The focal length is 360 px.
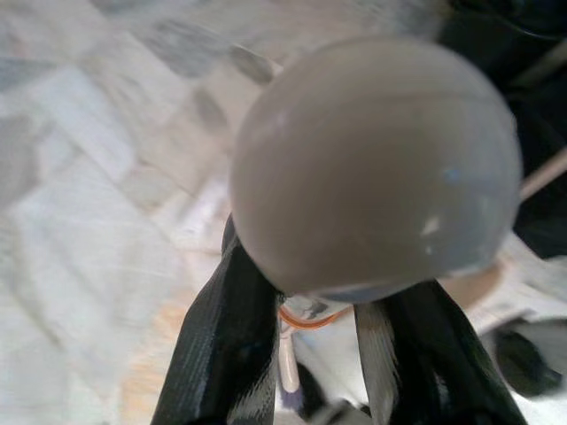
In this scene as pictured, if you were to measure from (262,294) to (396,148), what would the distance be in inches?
1.49

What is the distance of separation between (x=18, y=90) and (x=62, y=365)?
0.664 m

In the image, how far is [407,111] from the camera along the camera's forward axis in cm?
6.9

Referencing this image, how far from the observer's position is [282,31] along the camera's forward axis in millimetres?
993

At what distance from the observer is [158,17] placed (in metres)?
0.968

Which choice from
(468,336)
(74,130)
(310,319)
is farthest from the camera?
(74,130)

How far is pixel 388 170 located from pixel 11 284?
970 mm

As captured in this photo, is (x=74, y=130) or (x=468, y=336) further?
(x=74, y=130)

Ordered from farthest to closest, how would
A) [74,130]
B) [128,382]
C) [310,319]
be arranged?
[74,130], [128,382], [310,319]

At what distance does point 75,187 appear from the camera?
0.838 metres

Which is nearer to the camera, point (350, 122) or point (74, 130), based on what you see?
point (350, 122)

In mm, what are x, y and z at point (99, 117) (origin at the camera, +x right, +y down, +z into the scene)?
(-467, -243, 878)

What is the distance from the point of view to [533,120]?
819 millimetres

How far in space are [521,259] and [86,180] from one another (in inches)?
41.89

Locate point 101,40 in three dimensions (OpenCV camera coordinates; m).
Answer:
(-0.492, -0.461, 0.932)

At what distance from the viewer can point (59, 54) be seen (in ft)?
2.988

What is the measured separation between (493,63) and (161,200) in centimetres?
85.6

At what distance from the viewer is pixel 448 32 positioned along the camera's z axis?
0.895m

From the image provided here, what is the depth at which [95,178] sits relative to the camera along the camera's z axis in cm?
84.4

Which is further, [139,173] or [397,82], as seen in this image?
[139,173]

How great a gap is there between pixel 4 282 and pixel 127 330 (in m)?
0.301

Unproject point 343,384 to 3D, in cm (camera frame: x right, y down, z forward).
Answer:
(11.1, 34.5, 73.6)

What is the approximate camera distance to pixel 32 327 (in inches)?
30.18
